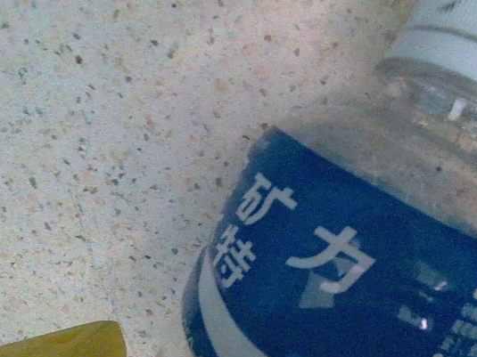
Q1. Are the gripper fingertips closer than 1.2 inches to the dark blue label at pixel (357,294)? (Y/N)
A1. N

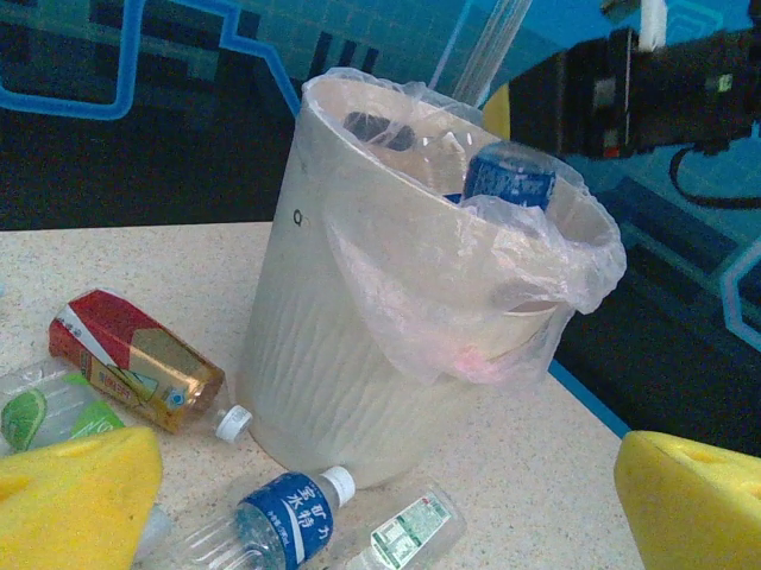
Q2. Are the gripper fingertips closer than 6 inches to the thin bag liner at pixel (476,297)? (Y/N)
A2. N

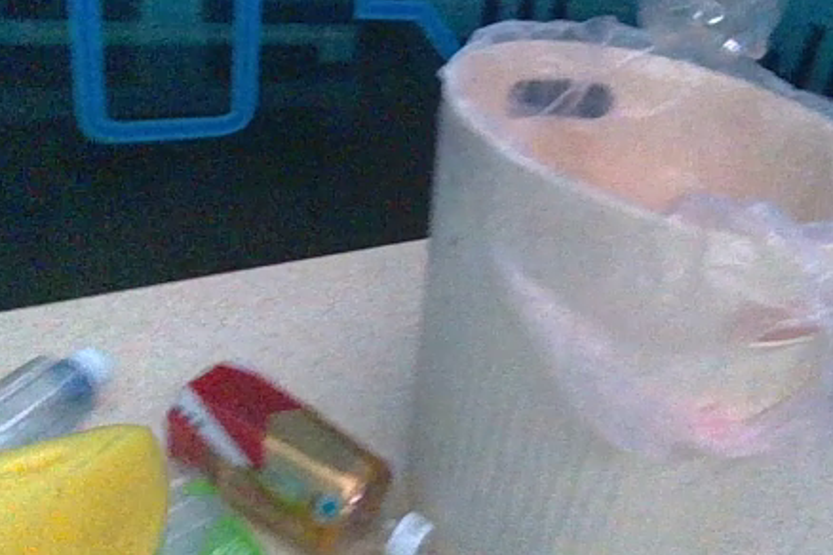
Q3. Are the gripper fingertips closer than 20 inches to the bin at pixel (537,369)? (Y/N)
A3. Y

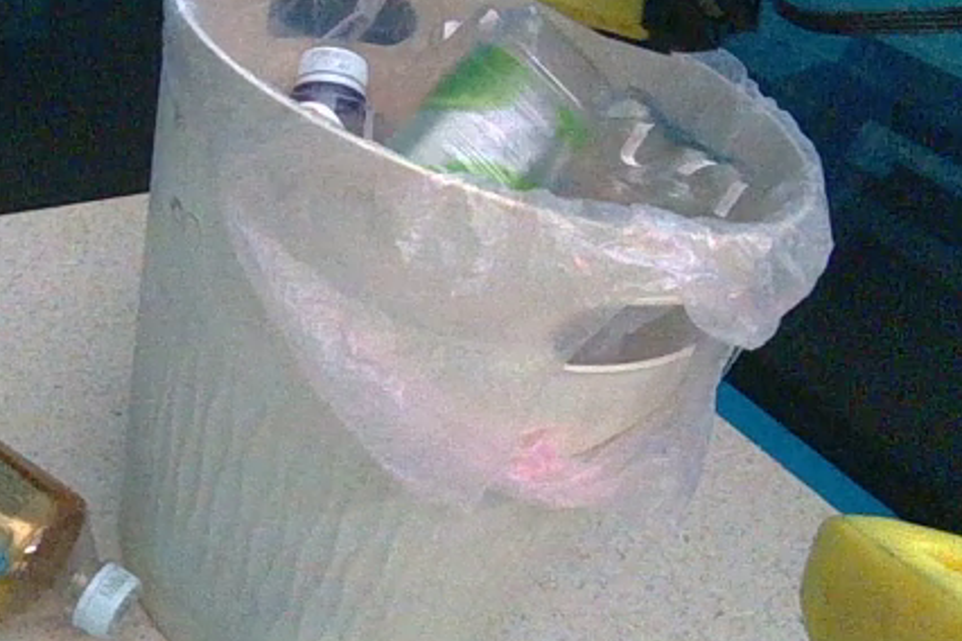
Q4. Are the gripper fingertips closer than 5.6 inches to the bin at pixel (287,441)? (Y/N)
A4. N

